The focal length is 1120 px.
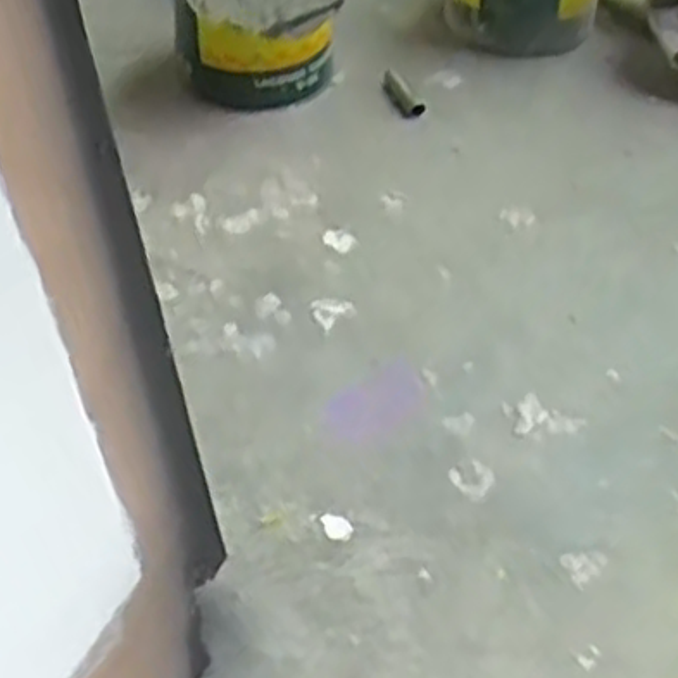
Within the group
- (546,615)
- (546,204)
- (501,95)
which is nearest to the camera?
(546,615)

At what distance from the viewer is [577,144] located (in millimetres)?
1030

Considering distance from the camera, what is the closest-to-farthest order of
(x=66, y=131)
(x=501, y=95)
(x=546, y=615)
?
(x=66, y=131), (x=546, y=615), (x=501, y=95)

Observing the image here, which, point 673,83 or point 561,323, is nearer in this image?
point 561,323

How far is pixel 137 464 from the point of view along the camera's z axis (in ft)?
1.782

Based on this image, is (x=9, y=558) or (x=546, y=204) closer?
(x=9, y=558)

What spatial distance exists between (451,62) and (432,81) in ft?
0.133

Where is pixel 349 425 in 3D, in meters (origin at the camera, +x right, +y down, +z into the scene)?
(0.008, 0.063, 0.816)

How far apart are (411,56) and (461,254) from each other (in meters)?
0.313

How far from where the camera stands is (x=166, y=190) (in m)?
1.009

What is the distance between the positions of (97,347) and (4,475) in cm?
12.0

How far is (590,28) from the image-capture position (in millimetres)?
1173

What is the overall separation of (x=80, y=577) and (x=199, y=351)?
0.314 meters

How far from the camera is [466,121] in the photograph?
1075 millimetres

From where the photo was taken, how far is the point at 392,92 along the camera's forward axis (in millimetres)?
1118

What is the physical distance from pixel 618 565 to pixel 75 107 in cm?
47.3

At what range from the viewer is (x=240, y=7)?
983 mm

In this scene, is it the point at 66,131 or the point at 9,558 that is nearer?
the point at 66,131

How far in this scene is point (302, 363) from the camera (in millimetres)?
865

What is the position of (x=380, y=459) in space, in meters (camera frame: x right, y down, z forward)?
(0.029, 0.085, 0.793)

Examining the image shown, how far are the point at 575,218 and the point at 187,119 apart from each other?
391 millimetres

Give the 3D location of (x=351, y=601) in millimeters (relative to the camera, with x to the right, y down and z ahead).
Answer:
(8, 166, 713)

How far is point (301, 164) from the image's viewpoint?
3.403ft
